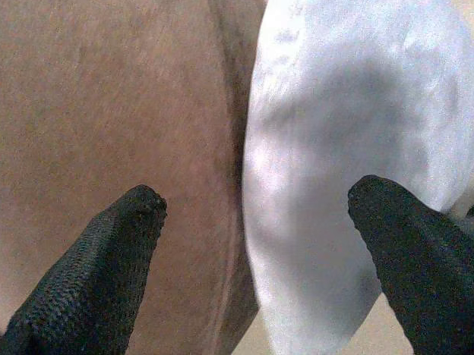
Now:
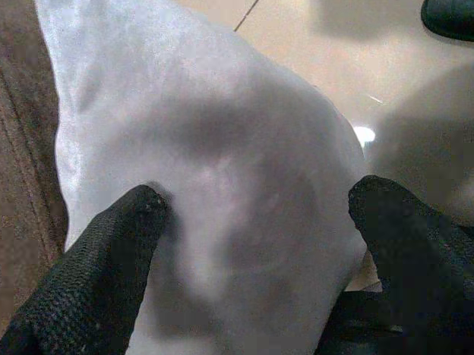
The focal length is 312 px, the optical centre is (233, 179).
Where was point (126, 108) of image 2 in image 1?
out of view
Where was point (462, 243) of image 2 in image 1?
on the gripper
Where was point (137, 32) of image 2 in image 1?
out of view
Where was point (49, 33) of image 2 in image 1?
out of view
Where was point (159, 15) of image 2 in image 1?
out of view
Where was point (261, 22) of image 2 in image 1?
out of view
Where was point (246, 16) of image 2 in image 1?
out of view
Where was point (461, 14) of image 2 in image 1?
out of view
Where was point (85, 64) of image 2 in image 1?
out of view
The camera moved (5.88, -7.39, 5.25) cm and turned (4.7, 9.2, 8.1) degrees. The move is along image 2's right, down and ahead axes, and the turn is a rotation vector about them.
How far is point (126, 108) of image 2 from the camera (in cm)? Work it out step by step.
In image 1: out of view, so can't triangulate
Depth by eye ~ 10.5 cm
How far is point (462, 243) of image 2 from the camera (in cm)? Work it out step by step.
In image 1: it moves with the camera, so can't triangulate
Depth by eye ~ 6.5 cm
